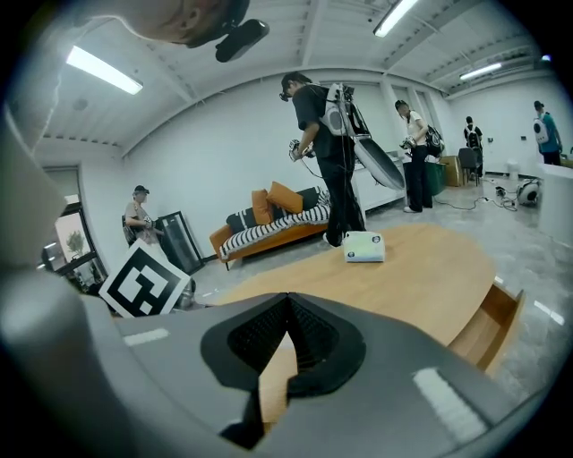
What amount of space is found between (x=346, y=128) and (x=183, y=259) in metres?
2.645

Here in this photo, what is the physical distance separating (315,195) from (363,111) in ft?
6.333

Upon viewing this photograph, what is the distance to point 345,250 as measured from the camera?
0.443 metres

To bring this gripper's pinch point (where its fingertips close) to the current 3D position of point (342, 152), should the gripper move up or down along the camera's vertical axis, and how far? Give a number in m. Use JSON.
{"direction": "up", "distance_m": 0.546}

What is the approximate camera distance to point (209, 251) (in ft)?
7.158

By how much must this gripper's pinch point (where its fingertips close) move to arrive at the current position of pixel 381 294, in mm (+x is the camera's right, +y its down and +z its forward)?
(236, 116, 168)

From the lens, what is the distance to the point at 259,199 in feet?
5.601

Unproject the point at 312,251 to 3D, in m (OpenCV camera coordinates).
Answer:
(0.270, 0.286, 1.496)

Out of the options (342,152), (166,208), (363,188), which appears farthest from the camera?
(166,208)

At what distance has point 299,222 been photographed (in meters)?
1.515

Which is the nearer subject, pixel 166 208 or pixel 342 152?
pixel 342 152

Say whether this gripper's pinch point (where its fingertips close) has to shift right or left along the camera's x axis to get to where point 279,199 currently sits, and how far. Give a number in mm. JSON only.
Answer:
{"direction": "left", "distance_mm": 109}

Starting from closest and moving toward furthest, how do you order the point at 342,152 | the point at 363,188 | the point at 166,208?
the point at 342,152
the point at 363,188
the point at 166,208

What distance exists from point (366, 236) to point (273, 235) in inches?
47.08

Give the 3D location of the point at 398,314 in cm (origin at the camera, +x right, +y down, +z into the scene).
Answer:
(23.3, 18.7, 20.9)

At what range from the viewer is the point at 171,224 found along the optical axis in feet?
5.726

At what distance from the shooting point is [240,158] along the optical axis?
6.074 ft

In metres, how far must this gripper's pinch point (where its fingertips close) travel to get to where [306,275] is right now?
0.379

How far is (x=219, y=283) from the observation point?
1.428m

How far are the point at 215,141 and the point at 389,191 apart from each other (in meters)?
2.727

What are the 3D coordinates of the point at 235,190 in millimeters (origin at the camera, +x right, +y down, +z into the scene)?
(-820, -564, 1970)

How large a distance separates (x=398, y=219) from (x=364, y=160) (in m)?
1.285

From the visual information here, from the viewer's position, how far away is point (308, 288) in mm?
392

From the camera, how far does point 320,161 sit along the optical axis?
87.6cm

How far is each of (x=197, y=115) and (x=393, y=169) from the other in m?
2.740

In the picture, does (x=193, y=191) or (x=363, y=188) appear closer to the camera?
(x=363, y=188)
